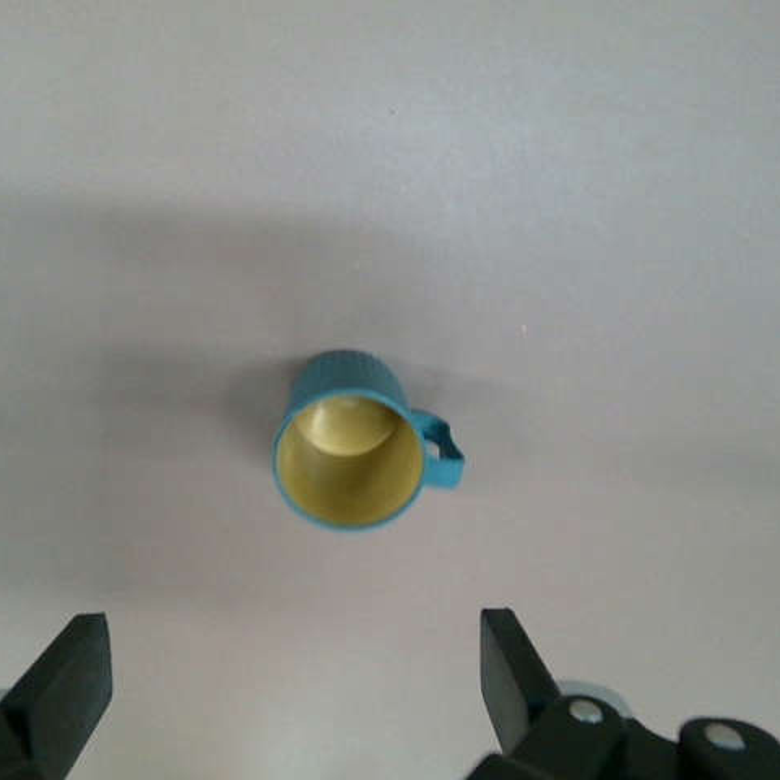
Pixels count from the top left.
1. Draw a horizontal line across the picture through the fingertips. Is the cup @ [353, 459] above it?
yes
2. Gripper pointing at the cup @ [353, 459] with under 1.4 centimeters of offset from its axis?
no
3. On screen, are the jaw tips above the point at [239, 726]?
yes
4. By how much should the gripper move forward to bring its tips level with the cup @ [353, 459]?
251 millimeters
